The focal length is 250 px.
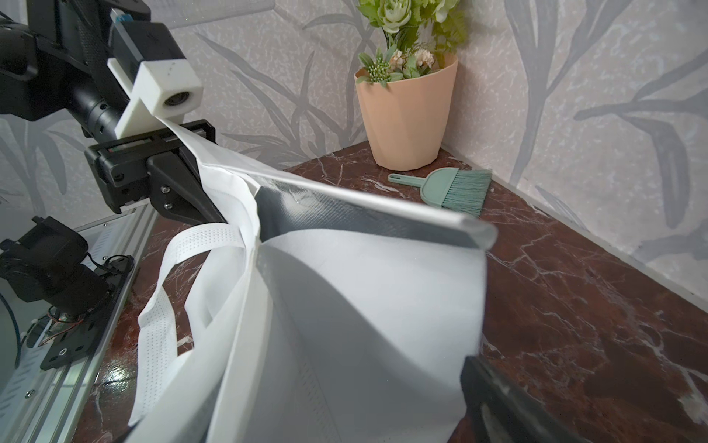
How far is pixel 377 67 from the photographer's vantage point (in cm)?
44.5

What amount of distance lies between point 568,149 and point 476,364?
446mm

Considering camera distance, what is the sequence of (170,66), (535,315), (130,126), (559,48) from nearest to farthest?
(170,66) → (130,126) → (535,315) → (559,48)

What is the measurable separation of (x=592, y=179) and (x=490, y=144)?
0.188m

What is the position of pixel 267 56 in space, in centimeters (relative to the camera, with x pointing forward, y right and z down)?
(59.0, -18.6, -36.9)

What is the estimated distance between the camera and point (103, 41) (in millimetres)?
202

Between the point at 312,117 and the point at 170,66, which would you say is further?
the point at 312,117

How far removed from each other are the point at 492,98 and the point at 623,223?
28.1 centimetres

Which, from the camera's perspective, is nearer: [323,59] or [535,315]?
[535,315]

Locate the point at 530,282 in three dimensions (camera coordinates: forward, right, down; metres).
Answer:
(0.326, 0.243, 0.072)

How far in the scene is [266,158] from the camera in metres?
0.717

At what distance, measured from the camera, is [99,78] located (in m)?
0.214

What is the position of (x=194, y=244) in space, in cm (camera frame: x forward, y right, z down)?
(19.6, -12.0, 1.6)

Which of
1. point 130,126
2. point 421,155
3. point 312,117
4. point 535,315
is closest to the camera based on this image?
point 130,126

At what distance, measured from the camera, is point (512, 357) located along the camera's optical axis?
0.884 feet

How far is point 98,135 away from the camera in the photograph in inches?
8.95

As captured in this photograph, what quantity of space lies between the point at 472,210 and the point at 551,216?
118mm

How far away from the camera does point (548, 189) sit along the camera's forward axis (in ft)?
1.405

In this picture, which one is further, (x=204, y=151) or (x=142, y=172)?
(x=142, y=172)

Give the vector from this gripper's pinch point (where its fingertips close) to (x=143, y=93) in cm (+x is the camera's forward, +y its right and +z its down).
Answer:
(7.2, -13.7, -13.2)

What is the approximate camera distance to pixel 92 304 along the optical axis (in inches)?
16.13

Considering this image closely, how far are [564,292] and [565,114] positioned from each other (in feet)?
0.810

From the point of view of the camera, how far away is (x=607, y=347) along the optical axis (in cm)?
26.1

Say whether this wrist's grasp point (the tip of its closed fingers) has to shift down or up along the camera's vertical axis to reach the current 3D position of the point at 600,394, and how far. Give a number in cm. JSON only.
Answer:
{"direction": "down", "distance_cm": 10.0}

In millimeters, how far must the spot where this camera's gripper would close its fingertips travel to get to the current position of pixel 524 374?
263

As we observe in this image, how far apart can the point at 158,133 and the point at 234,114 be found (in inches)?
18.46

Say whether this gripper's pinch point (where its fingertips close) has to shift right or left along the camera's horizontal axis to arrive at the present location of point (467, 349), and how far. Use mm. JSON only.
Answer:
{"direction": "right", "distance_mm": 43}
